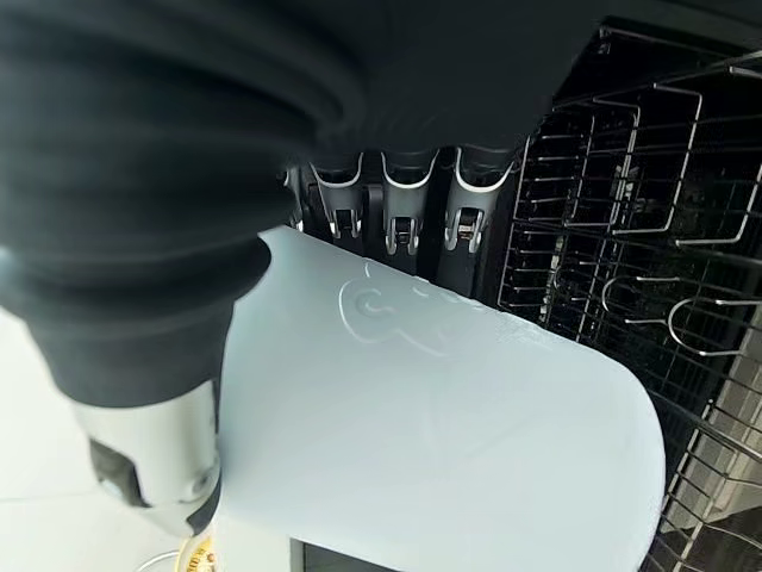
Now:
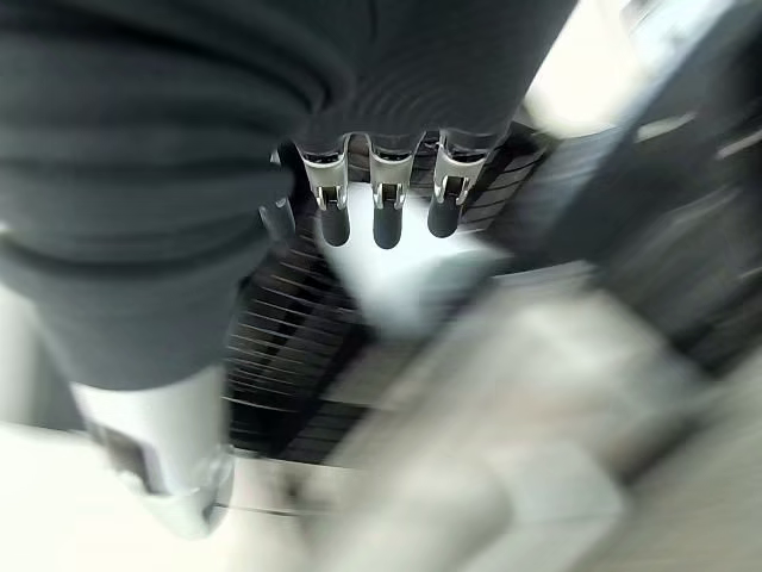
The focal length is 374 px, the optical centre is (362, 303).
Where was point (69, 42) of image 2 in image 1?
on the gripper
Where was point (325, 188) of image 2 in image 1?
on the gripper
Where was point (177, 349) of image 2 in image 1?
on the gripper
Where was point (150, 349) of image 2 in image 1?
on the gripper
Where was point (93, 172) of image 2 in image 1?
on the gripper
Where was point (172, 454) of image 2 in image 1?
on the gripper
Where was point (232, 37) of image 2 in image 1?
on the gripper
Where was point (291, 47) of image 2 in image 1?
on the gripper
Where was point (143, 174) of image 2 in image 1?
on the gripper
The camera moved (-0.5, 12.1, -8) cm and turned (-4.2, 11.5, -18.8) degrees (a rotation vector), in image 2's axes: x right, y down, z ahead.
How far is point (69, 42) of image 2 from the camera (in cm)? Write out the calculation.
Match in image 1: it moves with the camera, so can't triangulate
Depth by eye ~ 4.2 cm
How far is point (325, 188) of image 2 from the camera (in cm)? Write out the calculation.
Match in image 1: it moves with the camera, so can't triangulate
Depth by eye ~ 15.4 cm
